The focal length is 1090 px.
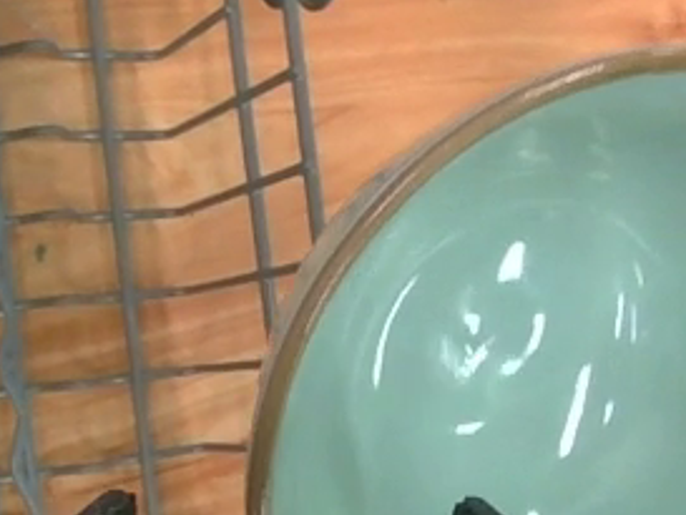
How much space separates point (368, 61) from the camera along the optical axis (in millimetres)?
468

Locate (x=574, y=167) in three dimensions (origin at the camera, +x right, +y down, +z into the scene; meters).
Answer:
(0.038, -0.014, 0.183)

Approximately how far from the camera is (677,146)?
177 mm

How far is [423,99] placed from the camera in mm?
482

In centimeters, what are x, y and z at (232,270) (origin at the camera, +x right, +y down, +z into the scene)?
(-4.3, 0.6, 42.0)

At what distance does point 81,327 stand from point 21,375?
1.14 inches

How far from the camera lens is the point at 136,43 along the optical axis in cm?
40.9

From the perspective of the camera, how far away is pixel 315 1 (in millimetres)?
361

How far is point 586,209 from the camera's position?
7.50 inches

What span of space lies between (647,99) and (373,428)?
2.60 inches

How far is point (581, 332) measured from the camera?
0.199m

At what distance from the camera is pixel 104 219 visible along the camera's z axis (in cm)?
38.8

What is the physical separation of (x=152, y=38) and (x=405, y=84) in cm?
11.8

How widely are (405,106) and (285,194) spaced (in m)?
0.073

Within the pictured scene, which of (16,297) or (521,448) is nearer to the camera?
(521,448)

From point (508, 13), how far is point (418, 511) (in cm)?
37.0

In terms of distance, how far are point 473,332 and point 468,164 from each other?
3.6 centimetres

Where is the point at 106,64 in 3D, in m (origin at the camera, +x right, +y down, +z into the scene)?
(-0.086, -0.069, 0.398)

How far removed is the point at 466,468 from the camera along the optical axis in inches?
7.59
